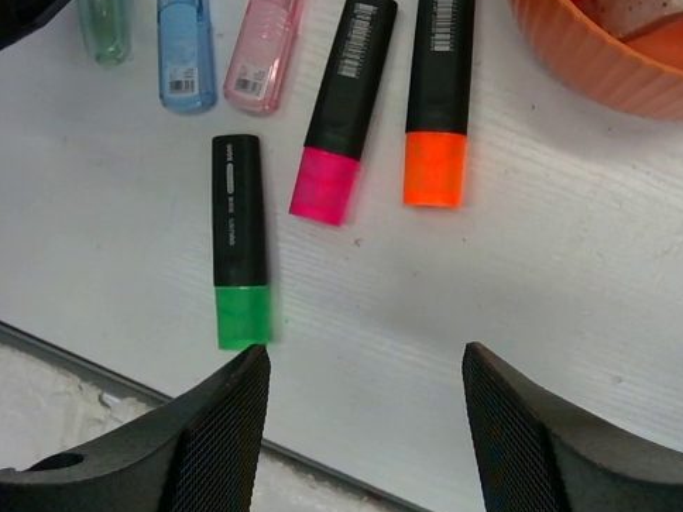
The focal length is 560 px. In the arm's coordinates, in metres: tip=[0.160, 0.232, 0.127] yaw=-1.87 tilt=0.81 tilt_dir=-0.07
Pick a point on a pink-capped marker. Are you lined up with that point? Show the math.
Pink-capped marker: at (346, 109)
Spot straight below the gripper: (425, 293)
Error right in the picture ≈ -0.034 m
Error up in the picture ≈ 0.085 m
Picture right, in the arm's axes = (cos(yaw), sin(yaw)) = (cos(-1.87), sin(-1.87)) = (-0.295, -0.956)
Picture up, in the arm's axes = (-sin(yaw), cos(yaw)) = (0.956, -0.295)
Move = error right · picture right + error up · picture up = -0.034 · (-0.295, -0.956) + 0.085 · (0.956, -0.295) = (0.091, 0.007) m
Goal = tip + move = (0.160, 0.232) + (0.091, 0.007) = (0.251, 0.239) m
Length of the move = √(0.091² + 0.007²) = 0.091 m
Lined up (within 0.02 m)? 0.091 ≥ 0.02, so no
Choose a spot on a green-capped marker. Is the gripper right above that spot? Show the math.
Green-capped marker: at (240, 243)
Spot straight below the gripper: (425, 293)
Error right in the picture ≈ -0.087 m
Error up in the picture ≈ 0.023 m
Picture right, in the arm's axes = (cos(yaw), sin(yaw)) = (cos(-1.87), sin(-1.87)) = (-0.295, -0.956)
Picture up, in the arm's axes = (-sin(yaw), cos(yaw)) = (0.956, -0.295)
Move = error right · picture right + error up · picture up = -0.087 · (-0.295, -0.956) + 0.023 · (0.956, -0.295) = (0.048, 0.076) m
Goal = tip + move = (0.160, 0.232) + (0.048, 0.076) = (0.208, 0.308) m
Length of the move = √(0.048² + 0.076²) = 0.090 m
Lined up (within 0.02 m)? 0.090 ≥ 0.02, so no
